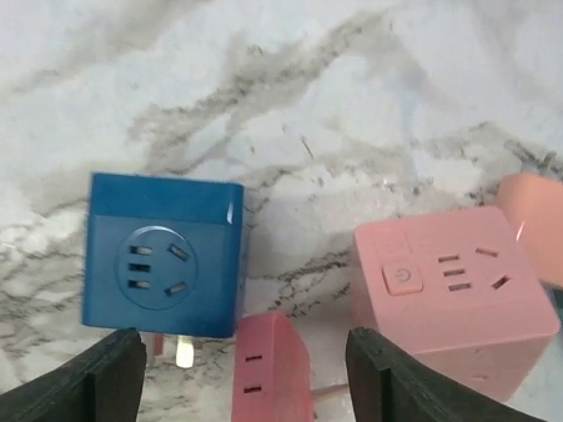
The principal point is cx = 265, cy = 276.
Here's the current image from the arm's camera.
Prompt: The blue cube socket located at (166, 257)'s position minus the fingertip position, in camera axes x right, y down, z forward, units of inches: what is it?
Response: (-1.2, -1.0, 1.3)

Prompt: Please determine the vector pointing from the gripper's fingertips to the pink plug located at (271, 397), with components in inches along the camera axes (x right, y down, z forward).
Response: (0.3, 0.8, 0.5)

